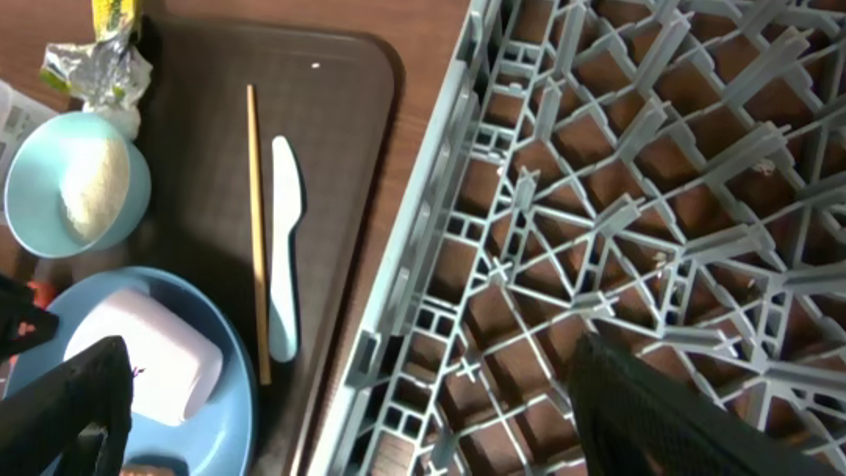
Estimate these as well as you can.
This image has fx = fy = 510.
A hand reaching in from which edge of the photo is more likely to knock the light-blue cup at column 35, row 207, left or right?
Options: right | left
left
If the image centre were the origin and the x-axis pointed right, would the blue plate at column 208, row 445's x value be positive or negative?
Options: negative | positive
negative
